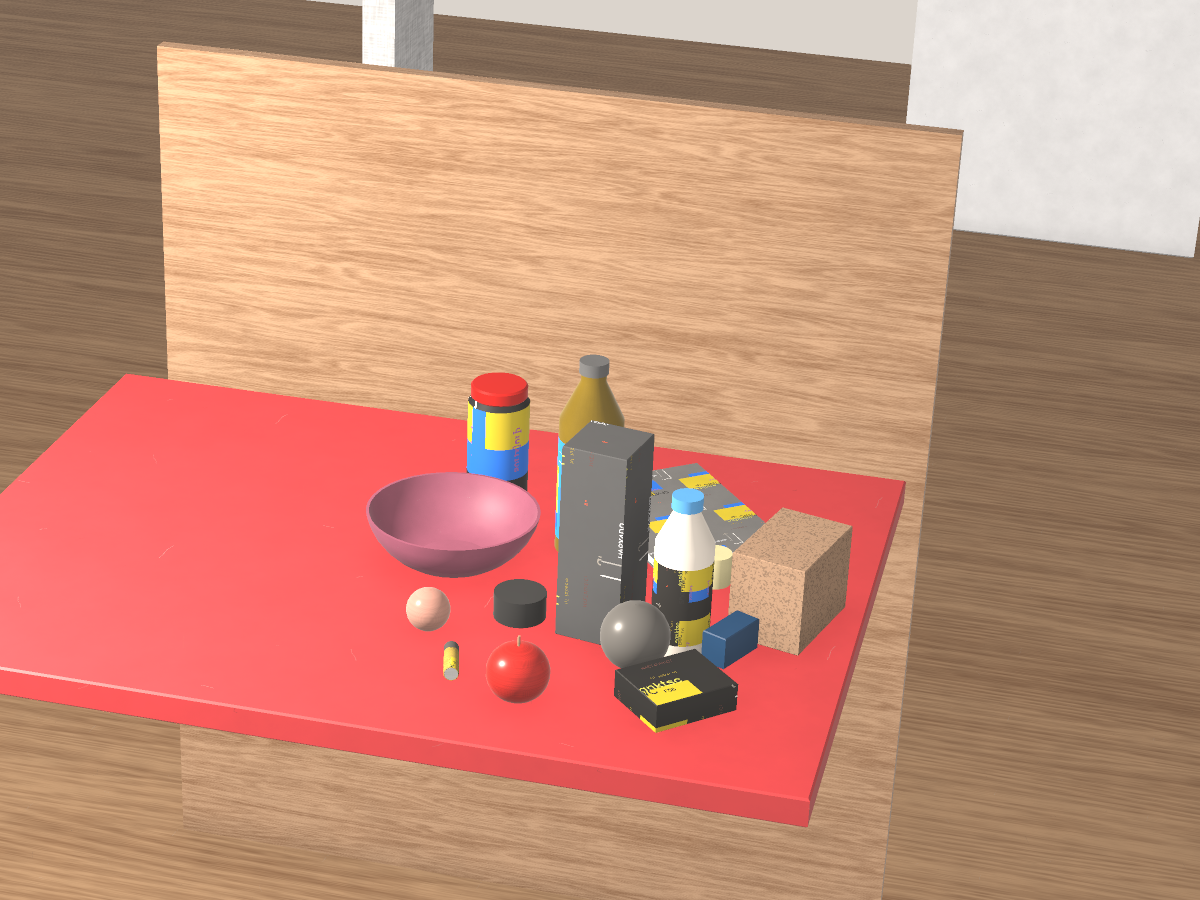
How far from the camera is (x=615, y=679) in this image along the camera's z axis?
235.1 cm

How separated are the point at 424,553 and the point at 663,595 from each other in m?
0.253

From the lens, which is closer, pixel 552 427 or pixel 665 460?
pixel 665 460

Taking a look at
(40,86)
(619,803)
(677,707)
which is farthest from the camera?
(40,86)

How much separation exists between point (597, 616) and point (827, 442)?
627mm

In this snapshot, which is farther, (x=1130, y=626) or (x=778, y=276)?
(x=1130, y=626)

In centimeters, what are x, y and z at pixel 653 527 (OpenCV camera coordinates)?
(5.6, 8.1, 265.3)

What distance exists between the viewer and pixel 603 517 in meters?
2.388

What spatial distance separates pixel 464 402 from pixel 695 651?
0.767 m

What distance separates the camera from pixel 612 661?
93.96 inches

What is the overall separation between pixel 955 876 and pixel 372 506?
1200 millimetres

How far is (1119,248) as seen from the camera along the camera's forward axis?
18.432 ft

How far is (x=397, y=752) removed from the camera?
7.532 feet

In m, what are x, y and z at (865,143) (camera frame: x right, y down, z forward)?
(0.294, -0.339, 2.816)

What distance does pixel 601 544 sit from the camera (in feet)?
7.875

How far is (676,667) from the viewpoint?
2355 millimetres

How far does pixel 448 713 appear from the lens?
7.613ft
